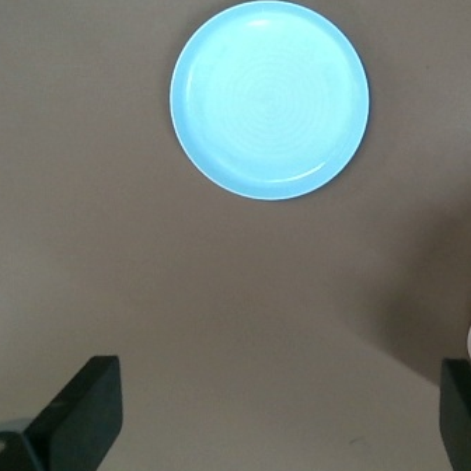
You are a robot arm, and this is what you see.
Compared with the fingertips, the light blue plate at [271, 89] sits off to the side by 3.1 centimetres left.
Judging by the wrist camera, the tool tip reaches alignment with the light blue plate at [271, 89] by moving up.
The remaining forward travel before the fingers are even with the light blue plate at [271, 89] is 36.6 centimetres.
